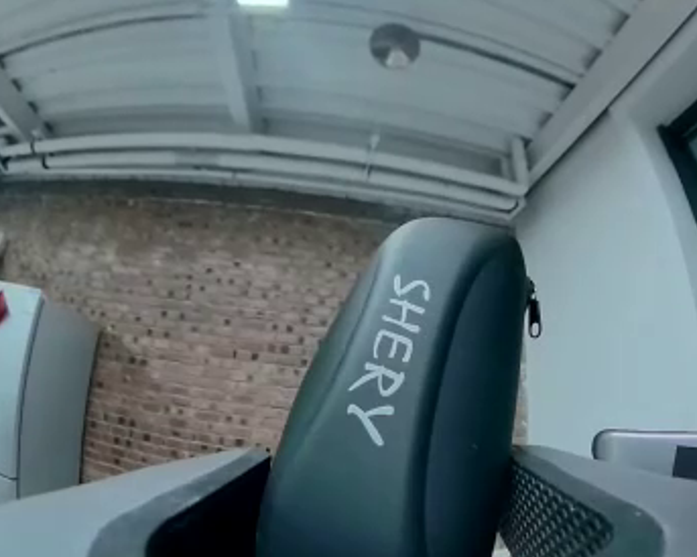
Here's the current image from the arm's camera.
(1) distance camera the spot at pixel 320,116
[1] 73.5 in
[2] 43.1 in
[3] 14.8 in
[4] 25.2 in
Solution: [1] 73.5 in
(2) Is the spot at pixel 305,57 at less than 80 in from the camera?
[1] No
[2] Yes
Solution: [2] Yes
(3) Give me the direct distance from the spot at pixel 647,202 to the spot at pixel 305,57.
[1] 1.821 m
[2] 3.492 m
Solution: [1] 1.821 m
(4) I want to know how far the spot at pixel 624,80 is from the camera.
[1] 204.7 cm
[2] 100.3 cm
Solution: [2] 100.3 cm
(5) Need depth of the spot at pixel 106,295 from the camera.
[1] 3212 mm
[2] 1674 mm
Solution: [2] 1674 mm
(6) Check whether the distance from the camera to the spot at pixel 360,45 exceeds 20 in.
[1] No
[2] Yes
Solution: [2] Yes
